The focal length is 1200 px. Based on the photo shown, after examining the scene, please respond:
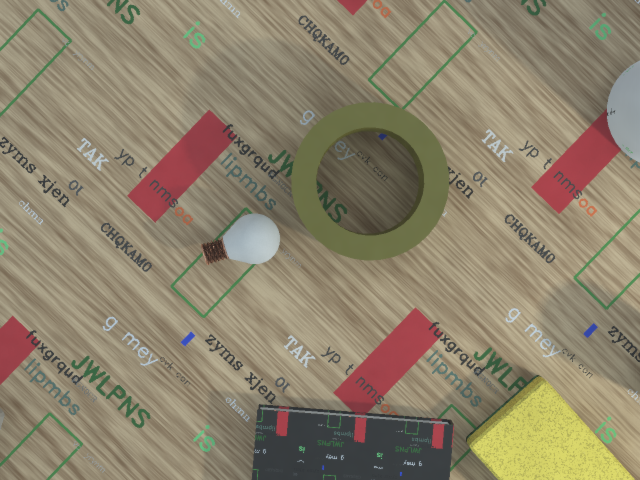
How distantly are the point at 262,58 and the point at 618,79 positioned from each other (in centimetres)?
26.1

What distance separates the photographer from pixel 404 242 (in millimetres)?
845

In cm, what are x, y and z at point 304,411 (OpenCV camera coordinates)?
(-1.2, 12.7, 89.3)

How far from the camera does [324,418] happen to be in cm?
87.5

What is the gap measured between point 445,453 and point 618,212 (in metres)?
0.220

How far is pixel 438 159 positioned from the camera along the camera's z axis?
33.20 inches

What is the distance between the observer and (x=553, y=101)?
0.890m

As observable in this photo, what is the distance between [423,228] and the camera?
2.772 feet

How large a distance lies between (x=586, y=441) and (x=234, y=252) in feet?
0.947

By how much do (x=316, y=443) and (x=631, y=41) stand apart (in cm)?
37.6

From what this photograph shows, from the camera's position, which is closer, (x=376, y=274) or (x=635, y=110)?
(x=635, y=110)

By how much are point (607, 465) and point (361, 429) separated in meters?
0.180

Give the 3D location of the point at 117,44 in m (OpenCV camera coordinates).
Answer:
(-0.150, -0.145, 0.889)

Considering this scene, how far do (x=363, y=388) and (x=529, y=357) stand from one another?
12.6 centimetres

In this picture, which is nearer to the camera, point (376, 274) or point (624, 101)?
point (624, 101)

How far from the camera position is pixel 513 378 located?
89.7 centimetres

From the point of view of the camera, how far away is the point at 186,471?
899 mm

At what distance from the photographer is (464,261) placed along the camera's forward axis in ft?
2.932

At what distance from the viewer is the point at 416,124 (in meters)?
0.843

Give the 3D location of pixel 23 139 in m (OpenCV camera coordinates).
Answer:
(-0.220, -0.074, 0.891)

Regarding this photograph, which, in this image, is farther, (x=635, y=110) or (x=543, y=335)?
(x=543, y=335)
